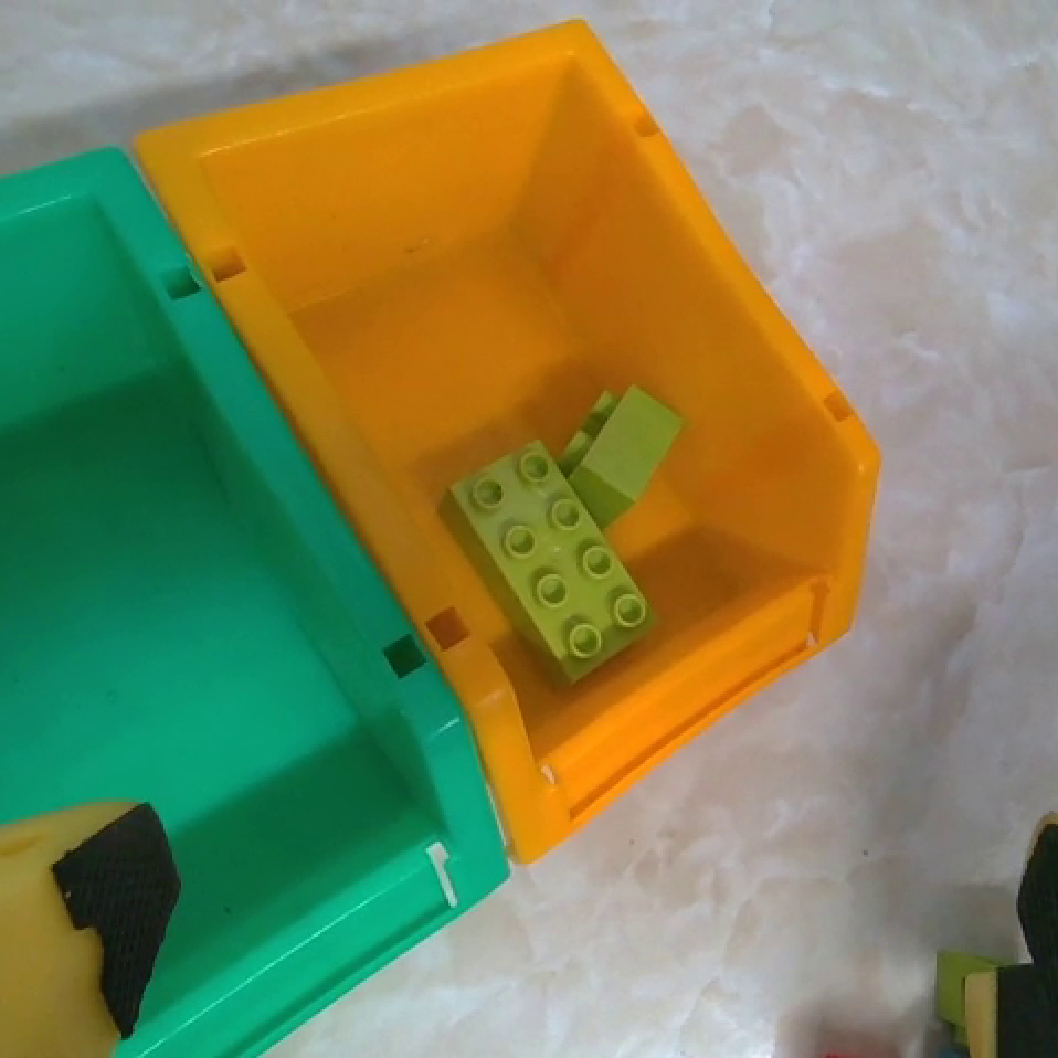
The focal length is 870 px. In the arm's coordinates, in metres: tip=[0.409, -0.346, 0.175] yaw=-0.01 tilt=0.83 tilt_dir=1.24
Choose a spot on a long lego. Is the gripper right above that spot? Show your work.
Long lego: at (553, 555)
Going straight down, the gripper lands at: (433, 837)
Offset right in the image ≈ 0.032 m
Offset up in the image ≈ 0.074 m
Image right, in the arm's axes = (cos(yaw), sin(yaw)) = (cos(-0.01), sin(-0.01)) = (1.000, -0.010)
Image up, in the arm's axes = (-sin(yaw), cos(yaw)) = (0.010, 1.000)
Move = offset right × image right + offset up × image up = 0.032 × (1.000, -0.010) + 0.074 × (0.010, 1.000) = (0.033, 0.074) m
New position = tip + move = (0.409, -0.346) + (0.033, 0.074) = (0.442, -0.272) m
Length of the move = √(0.033² + 0.074²) = 0.081 m
Lined up (within 0.02 m)? 0.081 ≥ 0.02, so no
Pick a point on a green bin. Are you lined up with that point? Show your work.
Green bin: at (71, 617)
Going straight down, the gripper lands at: (433, 837)
Offset right in the image ≈ -0.090 m
Offset up in the image ≈ 0.053 m
Image right, in the arm's axes = (cos(yaw), sin(yaw)) = (cos(-0.01), sin(-0.01)) = (1.000, -0.010)
Image up, in the arm's axes = (-sin(yaw), cos(yaw)) = (0.010, 1.000)
Move = offset right × image right + offset up × image up = -0.090 × (1.000, -0.010) + 0.053 × (0.010, 1.000) = (-0.089, 0.054) m
New position = tip + move = (0.409, -0.346) + (-0.089, 0.054) = (0.320, -0.292) m
Length of the move = √((-0.089)² + 0.054²) = 0.104 m
Lined up (within 0.02 m)? 0.104 ≥ 0.02, so no
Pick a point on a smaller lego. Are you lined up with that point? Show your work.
Smaller lego: at (630, 447)
Going straight down, the gripper lands at: (433, 837)
Offset right in the image ≈ 0.051 m
Offset up in the image ≈ 0.105 m
Image right, in the arm's axes = (cos(yaw), sin(yaw)) = (cos(-0.01), sin(-0.01)) = (1.000, -0.010)
Image up, in the arm's axes = (-sin(yaw), cos(yaw)) = (0.010, 1.000)
Move = offset right × image right + offset up × image up = 0.051 × (1.000, -0.010) + 0.105 × (0.010, 1.000) = (0.052, 0.104) m
New position = tip + move = (0.409, -0.346) + (0.052, 0.104) = (0.461, -0.242) m
Length of the move = √(0.052² + 0.104²) = 0.116 m
Lined up (within 0.02 m)? 0.116 ≥ 0.02, so no
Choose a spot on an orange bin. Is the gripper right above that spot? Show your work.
Orange bin: at (745, 387)
Going straight down, the gripper lands at: (433, 837)
Offset right in the image ≈ 0.074 m
Offset up in the image ≈ 0.114 m
Image right, in the arm's axes = (cos(yaw), sin(yaw)) = (cos(-0.01), sin(-0.01)) = (1.000, -0.010)
Image up, in the arm's axes = (-sin(yaw), cos(yaw)) = (0.010, 1.000)
Move = offset right × image right + offset up × image up = 0.074 × (1.000, -0.010) + 0.114 × (0.010, 1.000) = (0.075, 0.113) m
New position = tip + move = (0.409, -0.346) + (0.075, 0.113) = (0.484, -0.233) m
Length of the move = √(0.075² + 0.113²) = 0.136 m
Lined up (within 0.02 m)? 0.136 ≥ 0.02, so no
